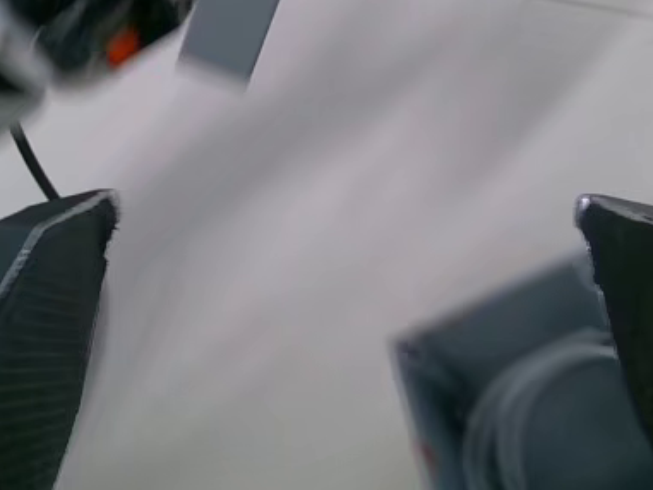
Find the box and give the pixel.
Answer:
[521, 430]

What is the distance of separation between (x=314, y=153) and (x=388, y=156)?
1.96 inches

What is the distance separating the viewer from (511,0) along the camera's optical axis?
1.094ft

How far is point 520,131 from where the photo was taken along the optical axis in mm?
283

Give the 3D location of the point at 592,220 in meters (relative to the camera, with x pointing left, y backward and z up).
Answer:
(-0.040, -0.102, 0.004)

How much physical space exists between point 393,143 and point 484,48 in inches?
2.56

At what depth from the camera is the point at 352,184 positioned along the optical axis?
32.5 cm

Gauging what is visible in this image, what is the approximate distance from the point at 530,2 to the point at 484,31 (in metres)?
0.026

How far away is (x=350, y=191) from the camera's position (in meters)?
0.323

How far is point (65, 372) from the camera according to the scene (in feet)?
0.257

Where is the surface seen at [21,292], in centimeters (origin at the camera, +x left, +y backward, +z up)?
(3.1, -6.8, -0.5)

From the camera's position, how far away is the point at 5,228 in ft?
0.251

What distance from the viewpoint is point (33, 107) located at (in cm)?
22.6

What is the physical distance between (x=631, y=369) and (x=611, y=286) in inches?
0.46

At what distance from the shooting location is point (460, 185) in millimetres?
285
